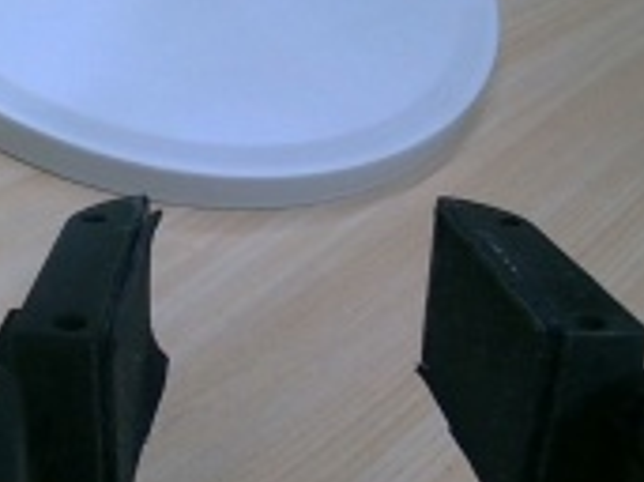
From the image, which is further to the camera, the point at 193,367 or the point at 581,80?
the point at 581,80

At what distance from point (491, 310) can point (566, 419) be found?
1.5 cm

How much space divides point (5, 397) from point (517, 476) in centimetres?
5.2

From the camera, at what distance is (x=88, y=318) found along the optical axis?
7.8 centimetres

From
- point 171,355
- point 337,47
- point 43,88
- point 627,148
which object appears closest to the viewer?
point 171,355

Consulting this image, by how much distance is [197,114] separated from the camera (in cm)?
21.4

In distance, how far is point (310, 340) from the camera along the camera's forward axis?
0.642ft

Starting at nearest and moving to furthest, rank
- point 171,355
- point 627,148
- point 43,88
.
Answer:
1. point 171,355
2. point 43,88
3. point 627,148

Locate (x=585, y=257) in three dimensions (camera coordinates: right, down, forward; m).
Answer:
(0.074, 0.005, 0.242)

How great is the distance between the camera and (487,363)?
3.68 inches

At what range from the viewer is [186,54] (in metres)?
0.23

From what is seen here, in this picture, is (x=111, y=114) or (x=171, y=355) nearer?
(x=171, y=355)

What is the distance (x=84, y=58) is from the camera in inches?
8.41

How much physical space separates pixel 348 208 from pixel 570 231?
6.8 centimetres

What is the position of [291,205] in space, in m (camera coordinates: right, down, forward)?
(-0.009, -0.009, 0.218)

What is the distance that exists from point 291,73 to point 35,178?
7.9 cm

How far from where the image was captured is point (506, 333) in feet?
0.29

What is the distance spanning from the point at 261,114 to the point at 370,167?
3.3cm

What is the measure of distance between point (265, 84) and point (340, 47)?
0.03 metres

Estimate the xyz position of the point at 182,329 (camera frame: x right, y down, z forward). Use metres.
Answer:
(-0.033, 0.021, 0.187)

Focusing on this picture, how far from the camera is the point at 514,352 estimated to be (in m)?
0.09

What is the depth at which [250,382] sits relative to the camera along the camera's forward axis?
184 millimetres

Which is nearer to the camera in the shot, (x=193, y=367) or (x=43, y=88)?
(x=193, y=367)
